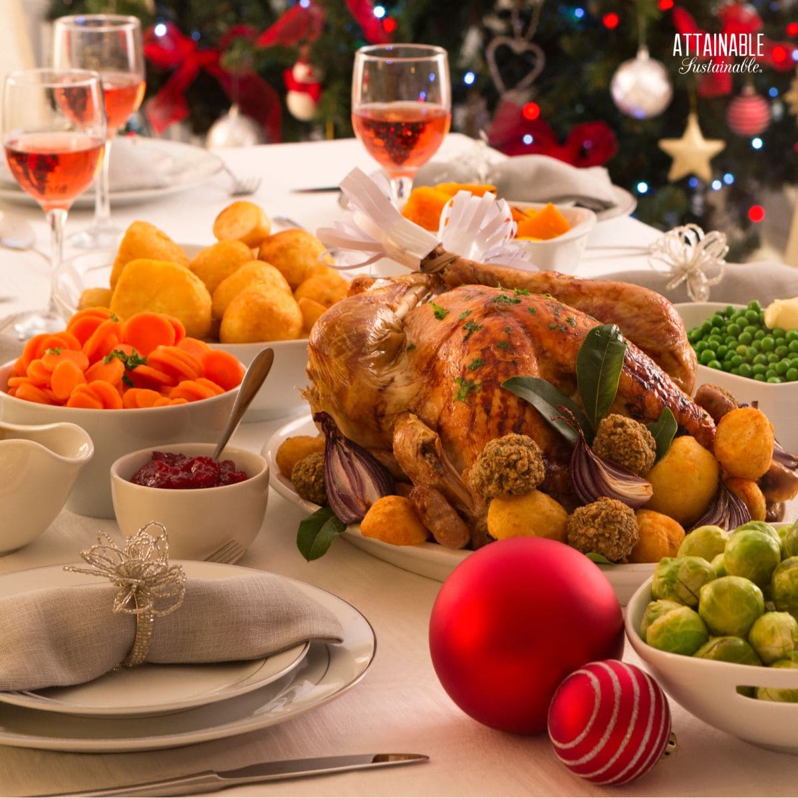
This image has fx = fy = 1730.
> Does the red bauble ornament located at x=520, y=629 have a width larger than 0.051 metres?
Yes
> how wide would u say the bowl of roast potatoes located at x=219, y=292 is
0.21 metres
> The red bauble ornament located at x=520, y=629 or the bowl of roast potatoes located at x=219, y=292, farther from camera?
The bowl of roast potatoes
> Roughly how far is the bowl of roast potatoes located at x=219, y=292 from the folded linen napkin located at x=525, y=177 in the actual scene?
0.59 metres
